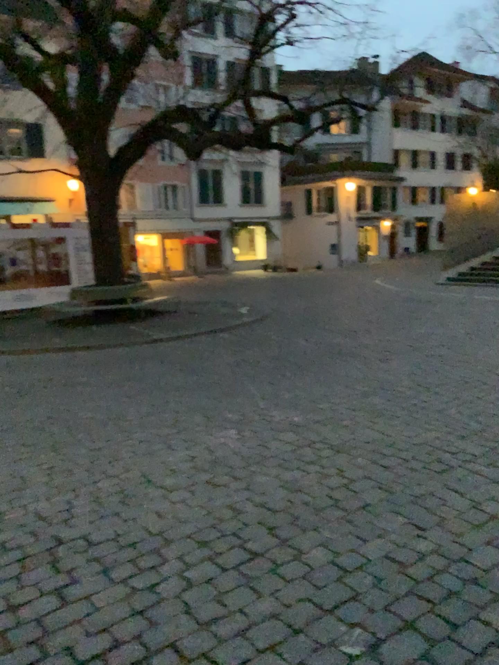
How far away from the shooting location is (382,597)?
2.15 meters

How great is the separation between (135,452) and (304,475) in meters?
1.28

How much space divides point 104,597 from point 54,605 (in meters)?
0.20

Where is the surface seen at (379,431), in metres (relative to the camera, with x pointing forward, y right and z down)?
(4.08, 0.96, 0.78)

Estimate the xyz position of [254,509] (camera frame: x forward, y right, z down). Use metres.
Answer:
(2.94, 0.03, 0.97)

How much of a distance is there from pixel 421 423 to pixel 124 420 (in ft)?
7.95

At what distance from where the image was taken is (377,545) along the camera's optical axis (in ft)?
8.25

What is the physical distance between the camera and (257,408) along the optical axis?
4926 millimetres

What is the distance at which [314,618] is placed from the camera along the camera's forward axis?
2.06 m

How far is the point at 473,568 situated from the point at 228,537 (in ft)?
3.56

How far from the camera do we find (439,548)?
247 centimetres

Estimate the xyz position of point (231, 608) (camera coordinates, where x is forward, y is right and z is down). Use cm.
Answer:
(214, -7, 109)

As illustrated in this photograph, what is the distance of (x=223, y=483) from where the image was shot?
3.30 meters

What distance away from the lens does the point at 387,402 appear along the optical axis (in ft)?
15.8

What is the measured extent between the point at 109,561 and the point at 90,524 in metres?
0.40

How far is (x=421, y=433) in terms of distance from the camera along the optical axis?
13.0ft

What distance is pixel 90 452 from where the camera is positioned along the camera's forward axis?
3992 millimetres
